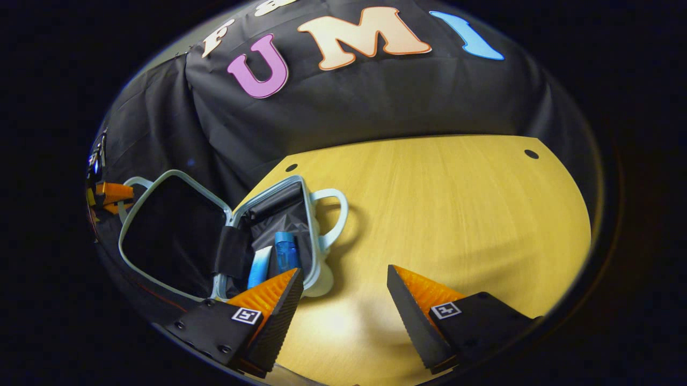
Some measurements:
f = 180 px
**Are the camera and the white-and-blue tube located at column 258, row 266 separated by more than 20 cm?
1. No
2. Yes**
2

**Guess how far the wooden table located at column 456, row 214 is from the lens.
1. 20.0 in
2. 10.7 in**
2

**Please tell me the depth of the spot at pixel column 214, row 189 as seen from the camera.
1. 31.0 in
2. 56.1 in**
1

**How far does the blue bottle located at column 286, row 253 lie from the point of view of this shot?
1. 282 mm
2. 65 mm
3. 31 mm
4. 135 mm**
1

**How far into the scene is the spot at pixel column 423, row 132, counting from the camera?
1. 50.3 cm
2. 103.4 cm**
1

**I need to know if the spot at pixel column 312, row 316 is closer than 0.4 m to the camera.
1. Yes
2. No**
1

